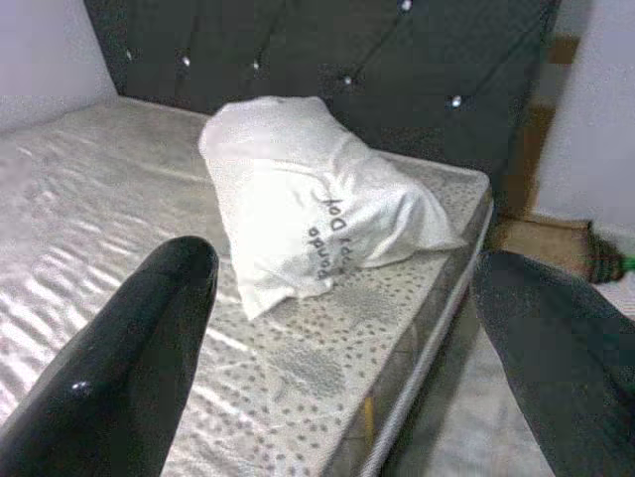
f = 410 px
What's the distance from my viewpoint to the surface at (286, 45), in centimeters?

100.9

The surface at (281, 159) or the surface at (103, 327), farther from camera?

surface at (281, 159)

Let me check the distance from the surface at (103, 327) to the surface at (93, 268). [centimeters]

73.7

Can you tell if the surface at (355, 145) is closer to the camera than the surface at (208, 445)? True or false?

false

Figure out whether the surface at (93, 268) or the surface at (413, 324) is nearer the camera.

surface at (413, 324)

